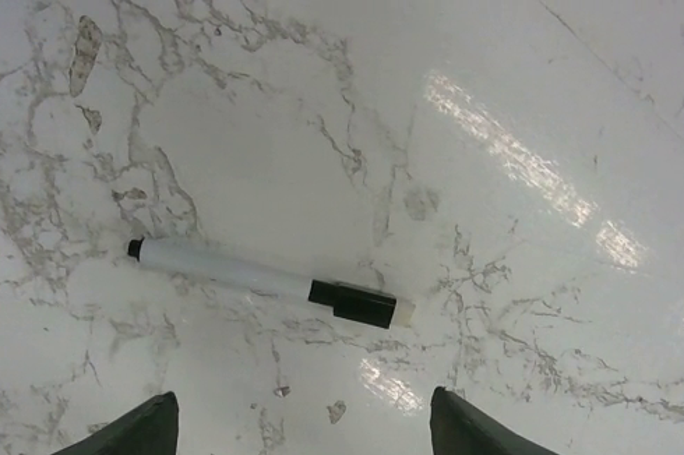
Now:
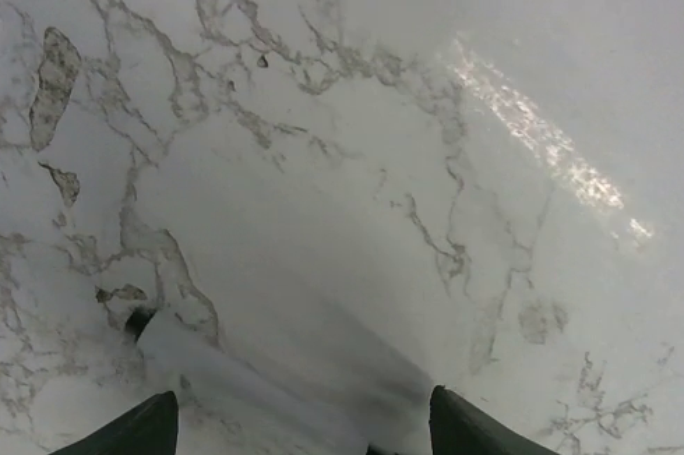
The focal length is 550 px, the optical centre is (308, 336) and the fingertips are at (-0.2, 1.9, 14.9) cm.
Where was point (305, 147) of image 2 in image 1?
[248, 86]
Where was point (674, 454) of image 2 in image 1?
[533, 304]
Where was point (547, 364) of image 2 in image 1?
[429, 236]
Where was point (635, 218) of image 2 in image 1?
[474, 125]
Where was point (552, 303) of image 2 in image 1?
[426, 189]
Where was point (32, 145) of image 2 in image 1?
[71, 93]
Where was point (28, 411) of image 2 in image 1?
[65, 287]
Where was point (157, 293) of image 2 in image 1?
[153, 193]
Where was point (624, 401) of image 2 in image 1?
[489, 263]
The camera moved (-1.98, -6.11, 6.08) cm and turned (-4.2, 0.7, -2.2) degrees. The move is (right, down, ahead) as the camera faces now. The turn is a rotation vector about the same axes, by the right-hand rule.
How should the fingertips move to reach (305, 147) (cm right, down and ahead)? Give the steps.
Same point in image 1: (248, 86)
Lens distortion: small
Without the rotation = (248, 86) rotated by (4.2, -0.7, 2.2) degrees = (250, 33)
Parallax in y = 33 - 147 = -114 px
Pixels from centre = 33 - 336 = -303 px
Depth = (focal length * move down - pixels from centre * move ahead) / parallax = (550 * (-6.11) - (-303) * 6.08) / (-114) = (-3360.5 - (-1842.24)) / (-114) = -1518.26 / (-114) = 13.3 cm
Right of the camera = (x - centre x) * depth / focal length = (305 - 308) * 13.3 / 550 = -0.1 cm
Down from the camera = (y - centre y) * depth / focal length = (147 - 336) * 13.3 / 550 = -4.6 cm
From the fingertips = (right, down, depth) - fingertips = (-0.1, -4.6, 13.3) - (-0.2, 1.9, 14.9) = (0.1, -6.5, -1.6) cm
Is that point where the fingertips would close? no
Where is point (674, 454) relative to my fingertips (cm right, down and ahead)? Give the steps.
Same point in image 1: (533, 304)
Lens distortion: small
Without the rotation = (533, 304) rotated by (4.2, -0.7, 2.2) degrees = (528, 272)
Parallax in y = 272 - 454 = -182 px
Pixels from centre = 272 - 336 = -64 px
Depth = (focal length * move down - pixels from centre * move ahead) / parallax = (550 * (-6.11) - (-64) * 6.08) / (-182) = (-3360.5 - (-389.12)) / (-182) = -2971.38 / (-182) = 16.3 cm
Right of the camera ≈ 11.0 cm
Down from the camera ≈ 3.5 cm
From the fingertips = (right, down, depth) - fingertips = (11.0, 3.5, 16.3) - (-0.2, 1.9, 14.9) = (11.2, 1.6, 1.4) cm
Is that point where the fingertips would close? no
